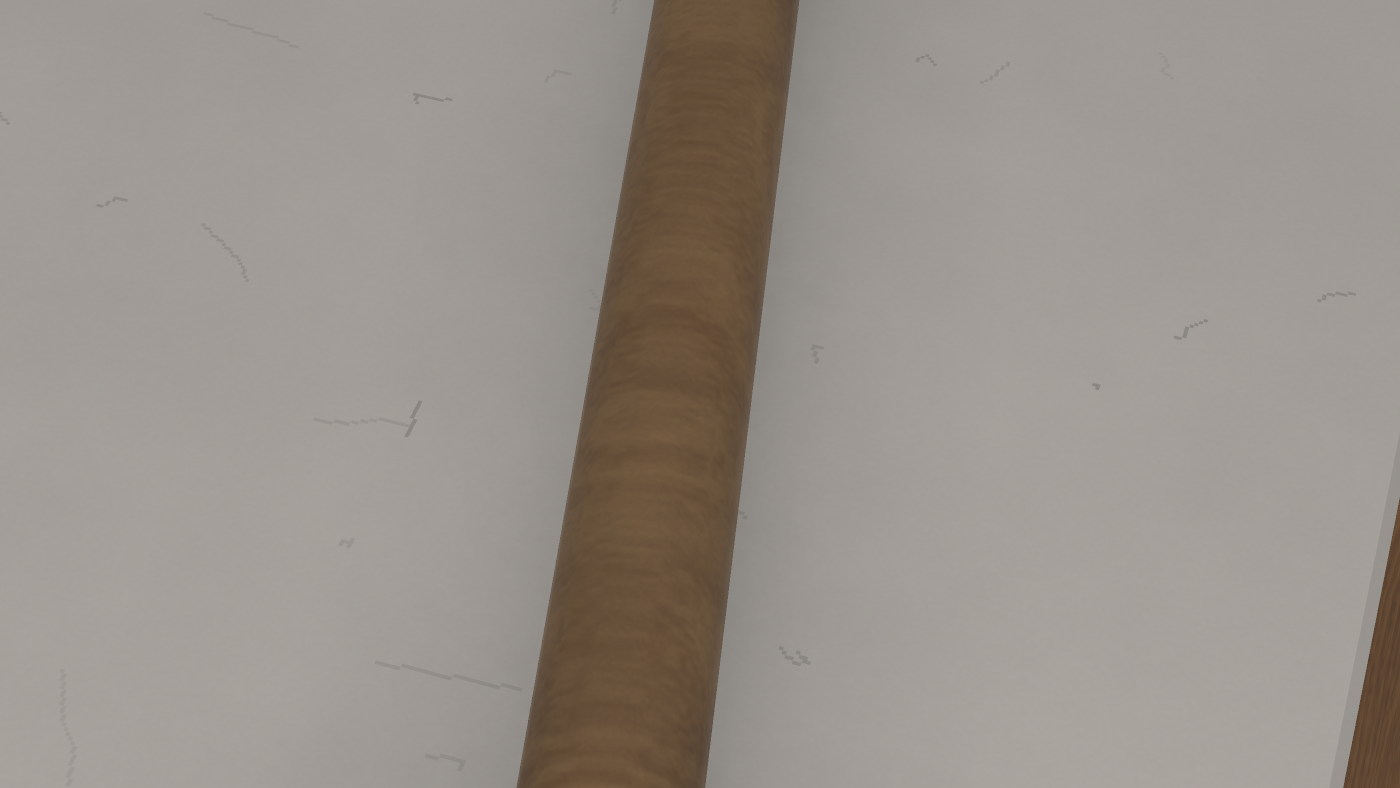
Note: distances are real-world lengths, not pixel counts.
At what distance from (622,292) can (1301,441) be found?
0.354 ft

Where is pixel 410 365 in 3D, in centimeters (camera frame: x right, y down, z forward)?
(-4.6, -0.5, 43.3)

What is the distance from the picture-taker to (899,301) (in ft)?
1.45

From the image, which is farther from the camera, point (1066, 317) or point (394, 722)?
point (1066, 317)

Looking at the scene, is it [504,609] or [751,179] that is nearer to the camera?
[504,609]

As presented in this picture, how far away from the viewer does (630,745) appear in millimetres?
354

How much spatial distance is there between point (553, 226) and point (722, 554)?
0.09 meters

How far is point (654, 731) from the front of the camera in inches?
14.06

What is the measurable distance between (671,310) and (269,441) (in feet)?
0.22

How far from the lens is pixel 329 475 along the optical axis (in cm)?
41.8

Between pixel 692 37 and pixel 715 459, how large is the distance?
0.290 feet

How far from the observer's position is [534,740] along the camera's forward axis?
1.184 feet

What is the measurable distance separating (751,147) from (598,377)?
5.3 centimetres

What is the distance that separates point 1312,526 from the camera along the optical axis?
412mm

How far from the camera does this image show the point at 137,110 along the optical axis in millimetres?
473

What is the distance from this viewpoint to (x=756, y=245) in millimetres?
424

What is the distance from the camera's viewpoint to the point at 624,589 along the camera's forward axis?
0.37 meters

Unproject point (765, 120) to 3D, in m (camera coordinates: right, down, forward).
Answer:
(0.011, -0.044, 0.442)

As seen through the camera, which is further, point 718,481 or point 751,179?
point 751,179

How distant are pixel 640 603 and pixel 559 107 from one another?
0.13 m

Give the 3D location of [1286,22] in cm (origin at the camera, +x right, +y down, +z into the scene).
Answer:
(10.5, -6.7, 49.1)
